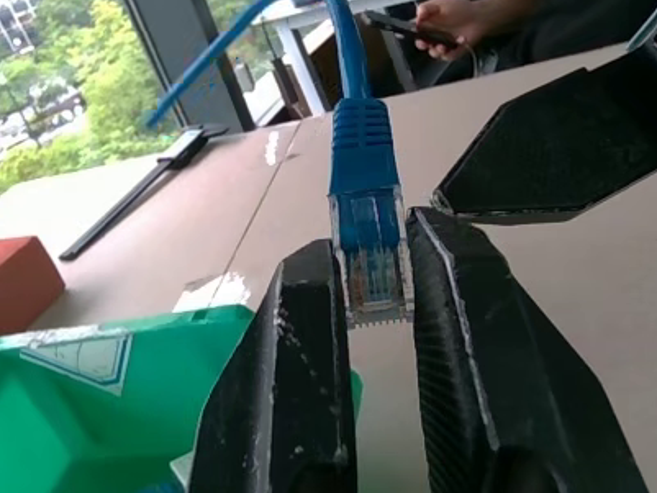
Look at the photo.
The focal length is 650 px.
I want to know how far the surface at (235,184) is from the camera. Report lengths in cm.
It's roughly 60.0 centimeters from the lens.
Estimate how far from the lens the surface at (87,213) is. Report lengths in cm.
The camera is 63.4 centimeters from the surface at (87,213).
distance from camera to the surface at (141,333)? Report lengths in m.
It's about 0.289 meters away.
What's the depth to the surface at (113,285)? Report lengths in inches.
I'd estimate 20.0 inches.
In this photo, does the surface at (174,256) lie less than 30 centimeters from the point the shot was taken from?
nope
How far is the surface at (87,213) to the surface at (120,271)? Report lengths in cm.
Around 13.8 centimeters.
